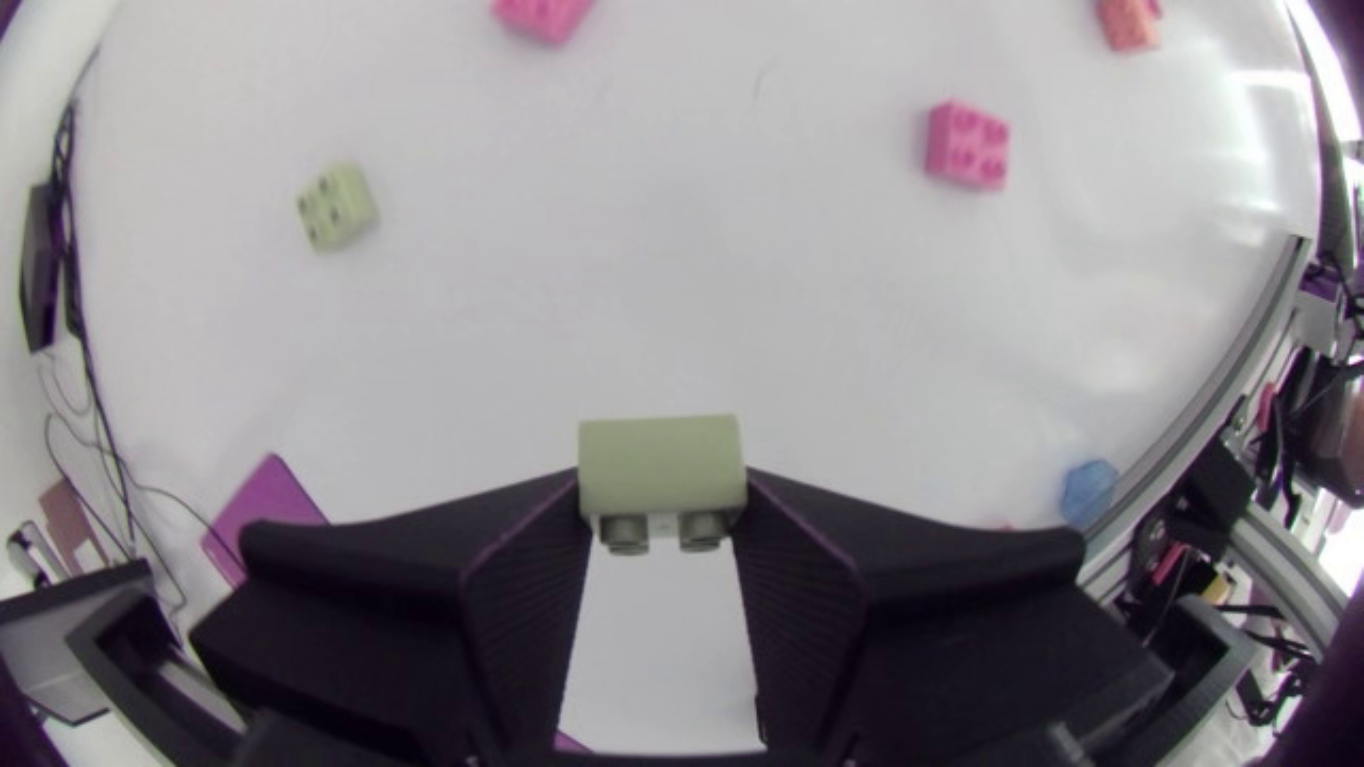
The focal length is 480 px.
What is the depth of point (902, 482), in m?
0.210
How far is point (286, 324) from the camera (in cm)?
20.6
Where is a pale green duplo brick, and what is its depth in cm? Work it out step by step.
Position in the image: (661, 465)
Edges: (578, 469), (742, 462)
Size in pixels = √((742 - 578)² + (469 - 462)²) = 164 px
Actual size ≈ 3.1 cm
Depth = focal length × actual size / size in pixels = 480 × 3.1 / 164 = 9.1 cm
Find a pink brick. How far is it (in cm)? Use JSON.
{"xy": [968, 135], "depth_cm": 15.0}
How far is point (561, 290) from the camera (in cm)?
19.4
